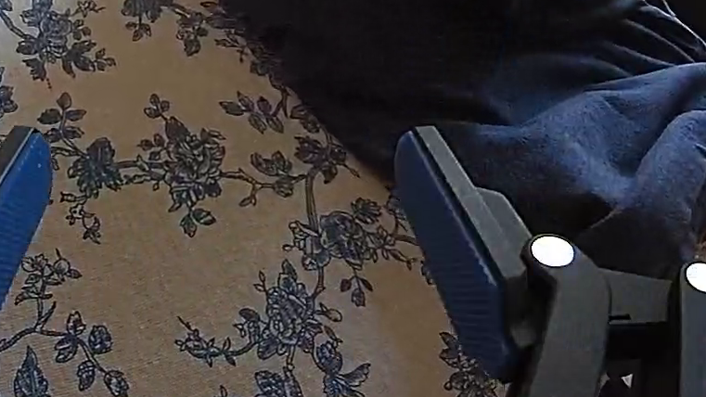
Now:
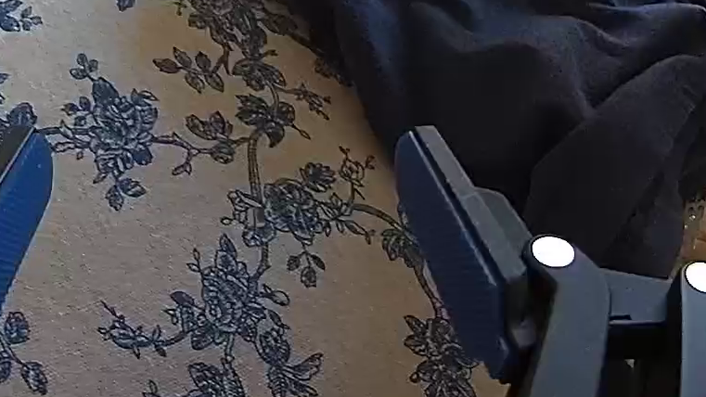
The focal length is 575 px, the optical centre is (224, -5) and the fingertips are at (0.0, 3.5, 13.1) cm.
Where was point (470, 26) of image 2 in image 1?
[505, 98]
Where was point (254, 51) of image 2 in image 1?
[309, 97]
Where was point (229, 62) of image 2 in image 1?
[287, 107]
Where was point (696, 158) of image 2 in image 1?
[705, 206]
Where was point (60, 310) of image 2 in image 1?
[141, 324]
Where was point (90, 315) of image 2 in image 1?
[168, 329]
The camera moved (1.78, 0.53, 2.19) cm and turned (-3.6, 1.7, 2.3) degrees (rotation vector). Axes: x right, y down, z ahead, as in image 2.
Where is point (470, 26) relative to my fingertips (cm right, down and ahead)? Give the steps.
Same point in image 1: (505, 98)
Lens distortion: too large to triangulate
Depth by eye ≈ 20.0 cm
Right of the camera ≈ 9.2 cm
Down from the camera ≈ 1.1 cm
From the fingertips = (right, down, depth) - fingertips = (9.2, 1.1, 20.0) - (0.0, 3.5, 13.1) = (9.2, -2.4, 6.9) cm
Between the fingers? no
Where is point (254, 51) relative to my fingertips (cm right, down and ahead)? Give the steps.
Same point in image 1: (309, 97)
Lens distortion: small
Corrected for the turn = (309, 97) rotated by (3.6, -1.7, -2.3) degrees = (294, 57)
Shift in x = 294 - 254 = 40 px
Pixels from centre = 294 - 224 = 70 px
Depth = (focal length * move right - pixels from centre * move ahead) / shift = (575 * 1.78 - 70 * 2.19) / 40 = (1023.5 - 153.3) / 40 = 870.2 / 40 = 21.8 cm
Right of the camera = (x - centre x) * depth / focal length = (254 - 224) * 21.8 / 575 = 1.1 cm
Down from the camera = (y - centre y) * depth / focal length = (51 - (-5)) * 21.8 / 575 = 2.1 cm
From the fingertips = (right, down, depth) - fingertips = (1.1, 2.1, 21.8) - (0.0, 3.5, 13.1) = (1.1, -1.4, 8.7) cm
Between the fingers? no
